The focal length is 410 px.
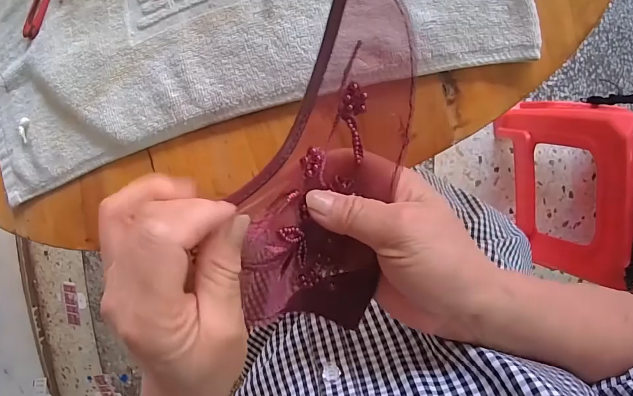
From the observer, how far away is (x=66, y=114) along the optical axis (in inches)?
10.19

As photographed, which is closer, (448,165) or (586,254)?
(586,254)

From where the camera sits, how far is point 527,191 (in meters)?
0.787

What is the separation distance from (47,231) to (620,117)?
72.7cm

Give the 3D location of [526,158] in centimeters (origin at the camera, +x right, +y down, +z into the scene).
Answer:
(44.0, -9.4, 76.9)

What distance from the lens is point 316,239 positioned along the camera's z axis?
9.03 inches

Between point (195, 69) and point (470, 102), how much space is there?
6.84 inches

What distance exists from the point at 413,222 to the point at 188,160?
0.157m

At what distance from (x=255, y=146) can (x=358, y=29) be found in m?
0.097

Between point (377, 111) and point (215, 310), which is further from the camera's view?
point (377, 111)

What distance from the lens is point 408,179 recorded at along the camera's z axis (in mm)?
210

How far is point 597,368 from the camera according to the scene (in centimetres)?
20.1

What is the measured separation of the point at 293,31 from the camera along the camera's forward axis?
0.774ft

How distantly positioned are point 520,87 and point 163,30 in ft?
0.778

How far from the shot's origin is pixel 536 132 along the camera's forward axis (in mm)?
735

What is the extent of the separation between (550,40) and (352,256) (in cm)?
19.7

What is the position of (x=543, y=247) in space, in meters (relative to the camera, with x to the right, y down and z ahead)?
(0.463, 0.089, 0.727)

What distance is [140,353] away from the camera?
0.143 m

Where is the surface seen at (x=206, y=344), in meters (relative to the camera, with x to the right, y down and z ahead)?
(-0.046, 0.060, 0.156)

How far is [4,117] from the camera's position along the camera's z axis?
27.5 centimetres

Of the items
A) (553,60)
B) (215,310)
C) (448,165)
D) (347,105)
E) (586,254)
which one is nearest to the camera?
(215,310)

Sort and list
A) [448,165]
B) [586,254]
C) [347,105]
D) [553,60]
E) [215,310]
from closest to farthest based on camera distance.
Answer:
[215,310], [347,105], [553,60], [586,254], [448,165]
